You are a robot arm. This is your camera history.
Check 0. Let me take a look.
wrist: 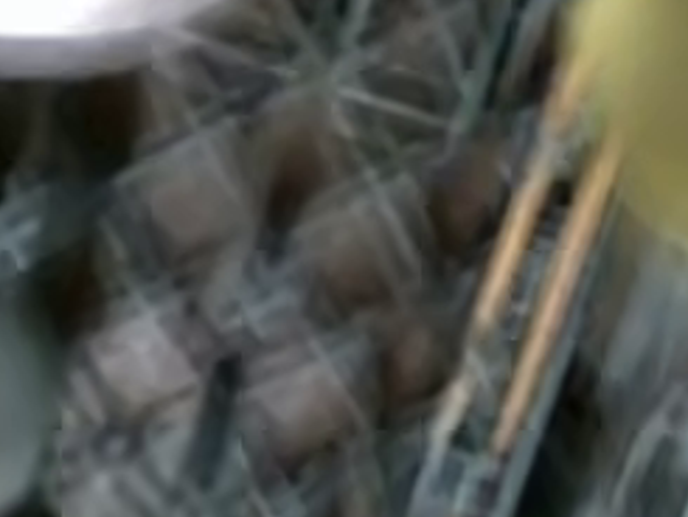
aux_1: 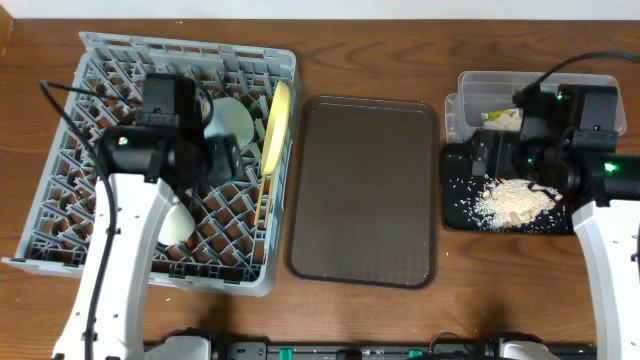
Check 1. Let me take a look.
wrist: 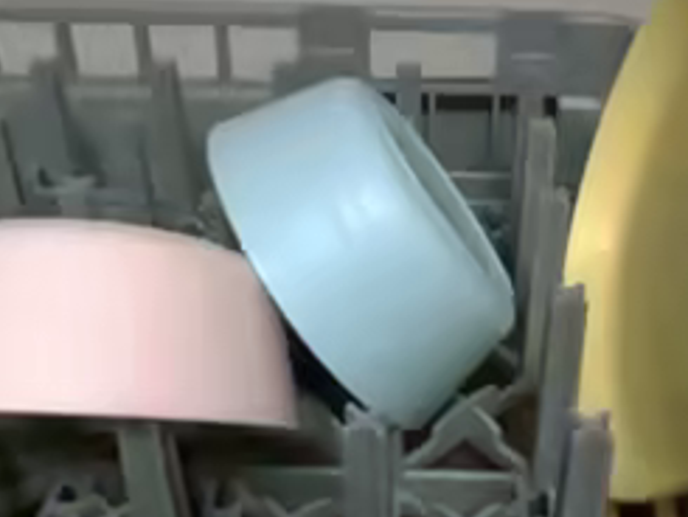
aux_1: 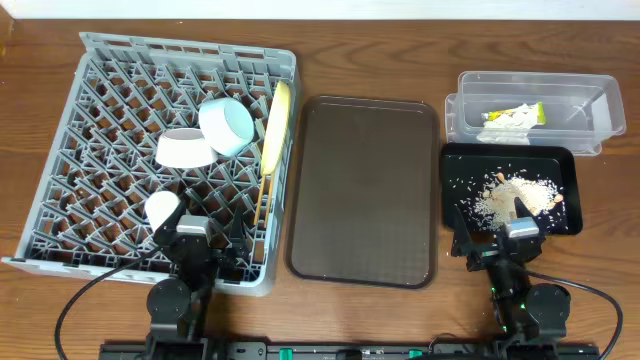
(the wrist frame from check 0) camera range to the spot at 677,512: 21.2 centimetres
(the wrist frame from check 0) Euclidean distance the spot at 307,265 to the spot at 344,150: 3.8 centimetres
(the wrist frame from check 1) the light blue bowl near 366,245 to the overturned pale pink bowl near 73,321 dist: 7.6 centimetres
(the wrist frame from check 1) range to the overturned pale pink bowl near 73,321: 21.8 centimetres
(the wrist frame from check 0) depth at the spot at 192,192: 28.0 centimetres
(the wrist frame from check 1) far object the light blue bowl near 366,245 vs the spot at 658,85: the spot at 658,85
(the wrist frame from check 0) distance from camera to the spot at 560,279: 28.5 centimetres
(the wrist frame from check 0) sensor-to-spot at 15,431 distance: 23.3 centimetres
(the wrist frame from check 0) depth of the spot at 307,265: 28.6 centimetres
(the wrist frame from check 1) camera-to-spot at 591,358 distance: 30.4 centimetres
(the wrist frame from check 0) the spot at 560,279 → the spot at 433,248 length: 4.1 centimetres
